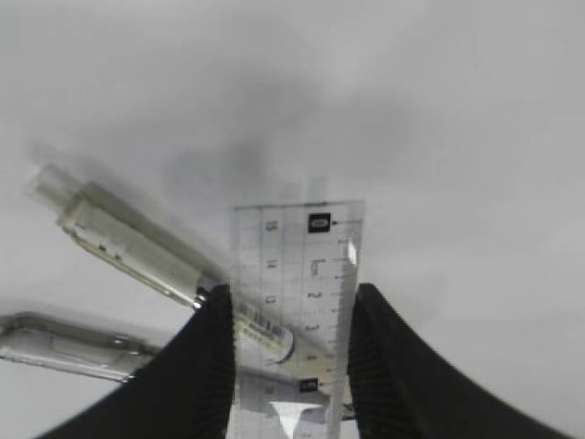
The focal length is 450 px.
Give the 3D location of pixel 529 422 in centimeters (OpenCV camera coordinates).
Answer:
(3.2, 2.8, 6.4)

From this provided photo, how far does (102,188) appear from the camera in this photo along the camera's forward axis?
0.128m

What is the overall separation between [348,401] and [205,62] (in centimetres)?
14.2

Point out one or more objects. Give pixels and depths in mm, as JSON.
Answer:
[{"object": "ruler", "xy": [298, 266], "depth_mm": 111}]

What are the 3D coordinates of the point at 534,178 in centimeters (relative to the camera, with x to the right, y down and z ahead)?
(7.0, -1.2, 13.2)

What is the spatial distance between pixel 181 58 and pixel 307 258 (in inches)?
2.24

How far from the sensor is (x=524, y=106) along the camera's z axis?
0.118 meters

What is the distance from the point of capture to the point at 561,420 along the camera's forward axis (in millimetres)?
215

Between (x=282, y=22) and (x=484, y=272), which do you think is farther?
(x=484, y=272)

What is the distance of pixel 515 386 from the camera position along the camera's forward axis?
196mm

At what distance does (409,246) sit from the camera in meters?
0.146

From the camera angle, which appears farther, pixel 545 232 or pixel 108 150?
pixel 545 232

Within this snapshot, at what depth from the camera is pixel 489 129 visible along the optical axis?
0.122m

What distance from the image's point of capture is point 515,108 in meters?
0.119

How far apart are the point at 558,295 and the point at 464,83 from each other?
93 millimetres

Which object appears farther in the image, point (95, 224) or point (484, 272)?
point (484, 272)

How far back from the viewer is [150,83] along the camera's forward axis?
0.365 ft

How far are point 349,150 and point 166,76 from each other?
51mm
